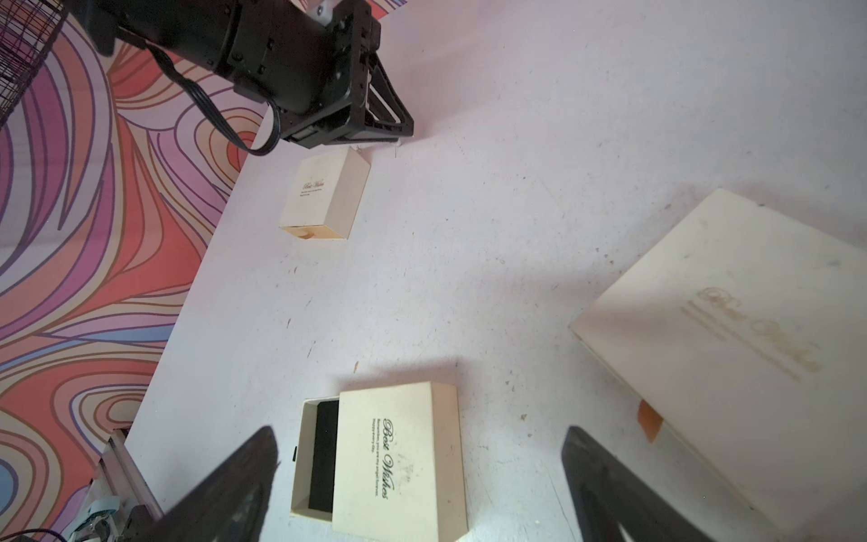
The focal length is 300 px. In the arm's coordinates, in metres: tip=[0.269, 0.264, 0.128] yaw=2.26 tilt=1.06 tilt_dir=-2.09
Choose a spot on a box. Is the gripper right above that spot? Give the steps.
Box: at (380, 437)
Spot straight below the gripper: (523, 444)
Gap right in the picture ~ -0.085 m
Gap up in the picture ~ 0.004 m
Picture right, in the arm's axes = (cos(yaw), sin(yaw)) = (cos(2.26), sin(2.26)) = (-0.636, 0.772)
Picture up, in the arm's axes = (-sin(yaw), cos(yaw)) = (-0.772, -0.636)
Move = gap right * picture right + gap up * picture up = -0.085 * (-0.636, 0.772) + 0.004 * (-0.772, -0.636) = (0.051, -0.068) m
Target = tip + move = (0.269, 0.264) + (0.051, -0.068) = (0.320, 0.196) m
Distance to move = sqrt(0.051**2 + (-0.068)**2) = 0.085 m
Lined up (within 0.02 m)? 0.085 >= 0.02, so no
